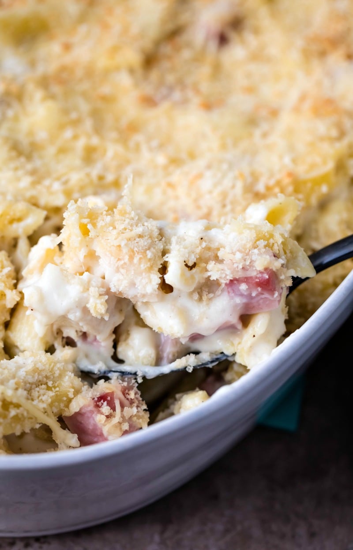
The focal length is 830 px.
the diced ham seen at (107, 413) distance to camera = 22.2 centimetres
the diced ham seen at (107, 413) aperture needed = 1.5 centimetres
